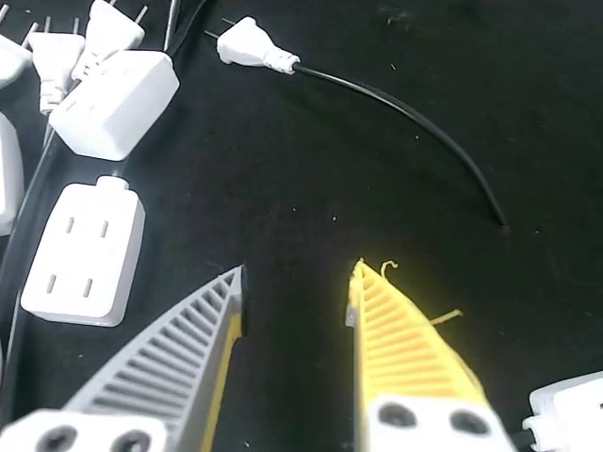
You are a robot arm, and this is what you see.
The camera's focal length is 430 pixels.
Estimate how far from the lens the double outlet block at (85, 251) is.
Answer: About 14.9 cm
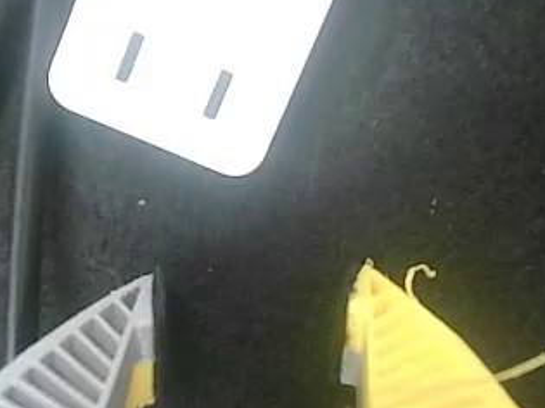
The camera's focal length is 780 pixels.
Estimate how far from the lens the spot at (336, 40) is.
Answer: About 12.2 cm
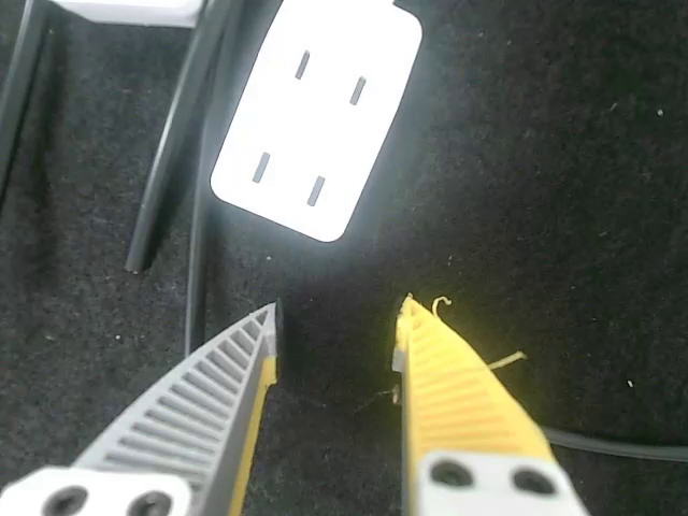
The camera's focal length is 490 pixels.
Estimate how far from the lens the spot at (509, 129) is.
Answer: About 12.2 cm
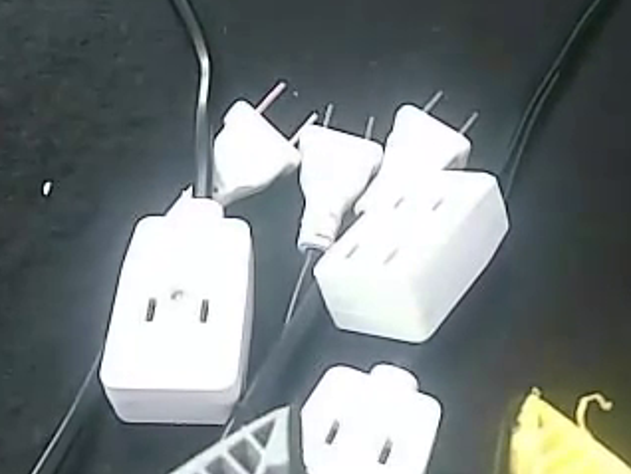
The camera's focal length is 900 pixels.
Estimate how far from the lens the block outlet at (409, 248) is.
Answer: About 20.8 cm
